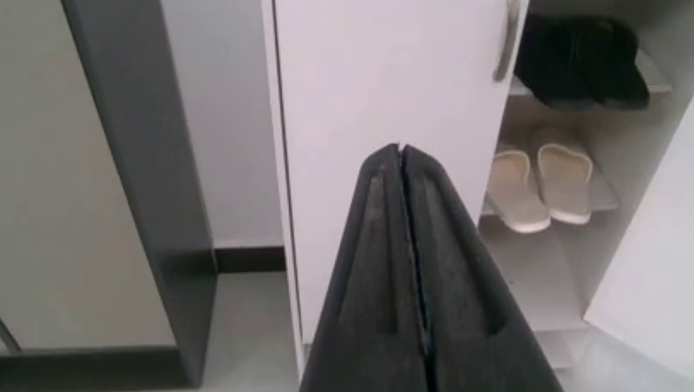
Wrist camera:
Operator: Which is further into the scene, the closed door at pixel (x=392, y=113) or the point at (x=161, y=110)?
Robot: the point at (x=161, y=110)
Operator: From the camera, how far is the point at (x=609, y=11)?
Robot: 845 millimetres
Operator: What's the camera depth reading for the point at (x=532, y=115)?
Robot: 940 millimetres
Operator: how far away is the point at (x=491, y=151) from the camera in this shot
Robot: 668 millimetres
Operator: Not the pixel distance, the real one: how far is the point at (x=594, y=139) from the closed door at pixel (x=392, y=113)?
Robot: 453 millimetres
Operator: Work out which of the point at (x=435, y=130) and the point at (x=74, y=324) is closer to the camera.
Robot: the point at (x=435, y=130)
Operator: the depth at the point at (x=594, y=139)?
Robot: 911 millimetres
